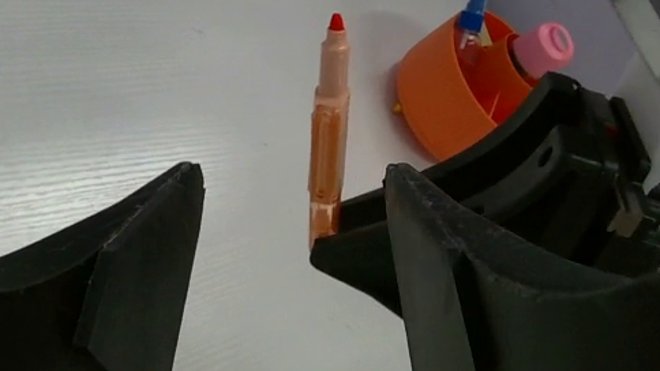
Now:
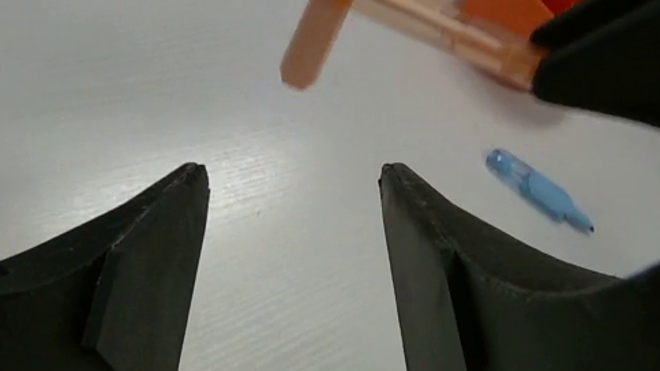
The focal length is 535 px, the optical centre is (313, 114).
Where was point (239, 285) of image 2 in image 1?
hidden
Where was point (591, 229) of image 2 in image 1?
hidden
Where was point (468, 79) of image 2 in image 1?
[393, 149]
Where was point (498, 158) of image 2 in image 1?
hidden
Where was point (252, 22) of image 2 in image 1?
[188, 69]
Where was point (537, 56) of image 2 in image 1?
moved
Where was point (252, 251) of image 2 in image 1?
hidden
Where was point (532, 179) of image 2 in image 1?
hidden
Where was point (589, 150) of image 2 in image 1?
hidden
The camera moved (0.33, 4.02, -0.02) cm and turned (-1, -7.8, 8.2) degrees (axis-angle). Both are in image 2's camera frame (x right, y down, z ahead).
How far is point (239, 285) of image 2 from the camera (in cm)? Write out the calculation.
Match in image 1: hidden, so can't triangulate
Depth ≈ 31.7 cm
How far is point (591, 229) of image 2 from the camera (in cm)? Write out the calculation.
Match in image 1: hidden, so can't triangulate
Depth ≈ 46.6 cm
